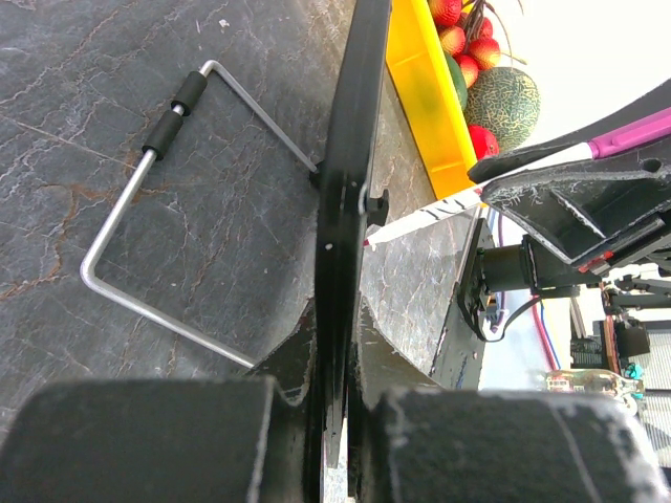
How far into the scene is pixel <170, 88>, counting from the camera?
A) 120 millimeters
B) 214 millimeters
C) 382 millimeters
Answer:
B
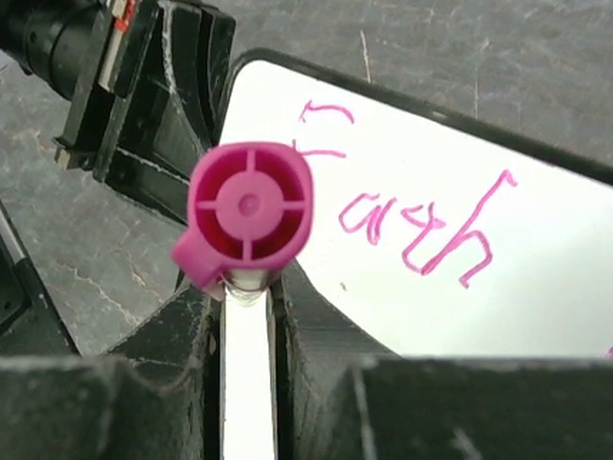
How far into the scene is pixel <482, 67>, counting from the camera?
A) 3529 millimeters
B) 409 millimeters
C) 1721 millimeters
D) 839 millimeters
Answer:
B
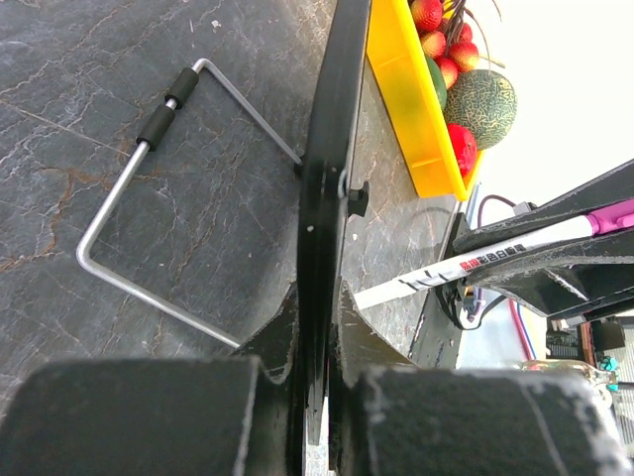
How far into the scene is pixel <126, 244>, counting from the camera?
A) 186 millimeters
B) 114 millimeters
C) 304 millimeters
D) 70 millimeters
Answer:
A
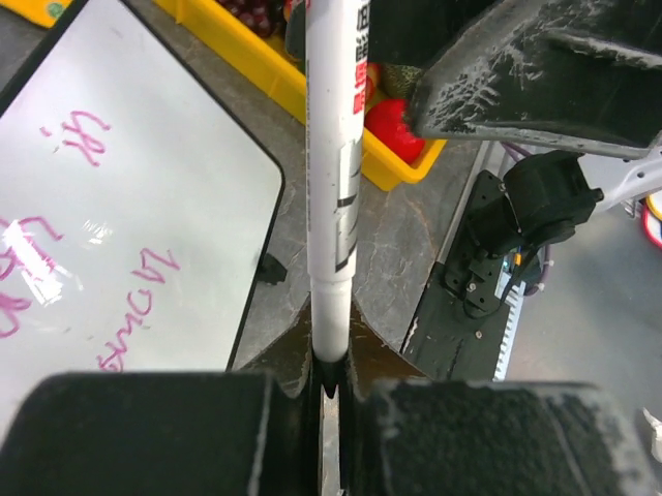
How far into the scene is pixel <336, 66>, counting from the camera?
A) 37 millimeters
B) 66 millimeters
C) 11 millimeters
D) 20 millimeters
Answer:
B
